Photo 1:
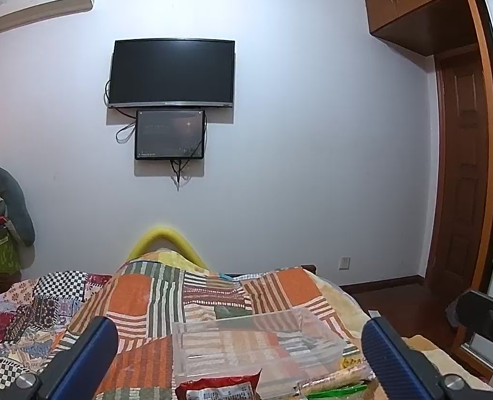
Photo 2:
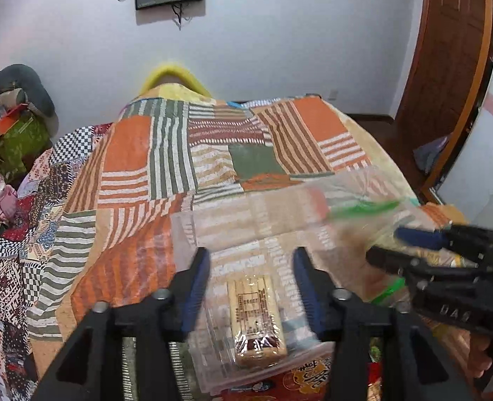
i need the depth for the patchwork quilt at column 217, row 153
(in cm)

44

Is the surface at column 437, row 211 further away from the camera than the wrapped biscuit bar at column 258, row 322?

Yes

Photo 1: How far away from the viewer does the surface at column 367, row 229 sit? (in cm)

207

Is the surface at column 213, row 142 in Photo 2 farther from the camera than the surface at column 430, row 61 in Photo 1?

No

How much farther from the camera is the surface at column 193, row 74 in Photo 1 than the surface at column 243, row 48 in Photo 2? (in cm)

45

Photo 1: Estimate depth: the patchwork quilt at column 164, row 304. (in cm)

76

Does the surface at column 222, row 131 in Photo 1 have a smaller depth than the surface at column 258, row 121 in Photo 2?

No

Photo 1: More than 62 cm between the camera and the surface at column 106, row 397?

No

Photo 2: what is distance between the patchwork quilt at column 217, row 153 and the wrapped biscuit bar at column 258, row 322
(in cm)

36

